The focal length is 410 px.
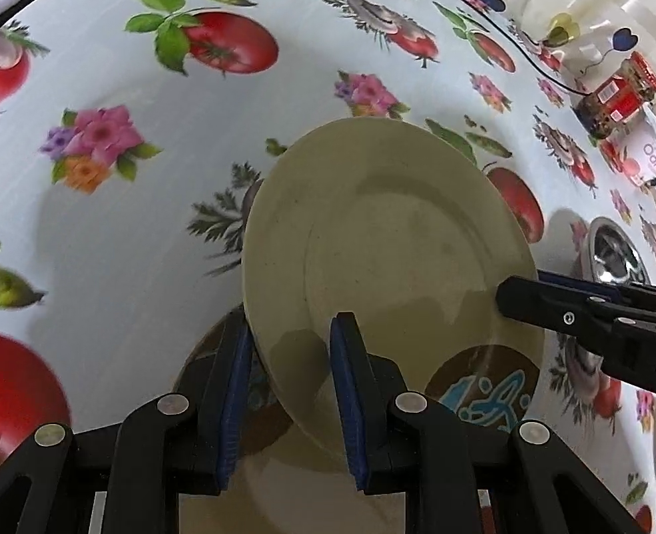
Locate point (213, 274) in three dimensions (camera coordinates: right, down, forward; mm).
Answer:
(-50, 4, 176)

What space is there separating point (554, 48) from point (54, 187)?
68.0cm

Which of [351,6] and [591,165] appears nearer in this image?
[351,6]

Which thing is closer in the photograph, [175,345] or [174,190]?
[175,345]

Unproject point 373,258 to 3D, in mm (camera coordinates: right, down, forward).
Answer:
(18, -3, 159)

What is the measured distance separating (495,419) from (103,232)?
18.5cm

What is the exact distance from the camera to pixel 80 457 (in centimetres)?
6.4

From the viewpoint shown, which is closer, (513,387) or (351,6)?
(513,387)

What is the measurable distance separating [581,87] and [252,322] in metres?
0.69

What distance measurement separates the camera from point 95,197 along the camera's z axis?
16.3 centimetres

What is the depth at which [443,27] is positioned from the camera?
38.5 centimetres

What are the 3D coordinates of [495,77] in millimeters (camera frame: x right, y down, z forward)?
(187, -199, 385)

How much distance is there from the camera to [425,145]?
0.18 metres

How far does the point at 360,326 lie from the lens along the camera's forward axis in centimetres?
14.9

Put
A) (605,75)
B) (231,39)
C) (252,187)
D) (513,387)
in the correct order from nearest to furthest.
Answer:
(513,387)
(252,187)
(231,39)
(605,75)

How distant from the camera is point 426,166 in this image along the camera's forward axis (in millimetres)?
178

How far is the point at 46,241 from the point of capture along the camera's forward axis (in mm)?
146

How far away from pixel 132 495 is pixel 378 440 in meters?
0.05

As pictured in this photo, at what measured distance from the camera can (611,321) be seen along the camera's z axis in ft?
0.40

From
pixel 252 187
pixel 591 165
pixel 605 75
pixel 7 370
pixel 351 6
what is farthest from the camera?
pixel 605 75

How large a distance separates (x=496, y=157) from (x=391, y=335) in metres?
0.23

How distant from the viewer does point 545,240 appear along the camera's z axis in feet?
0.98

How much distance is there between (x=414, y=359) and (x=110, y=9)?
27.4 cm
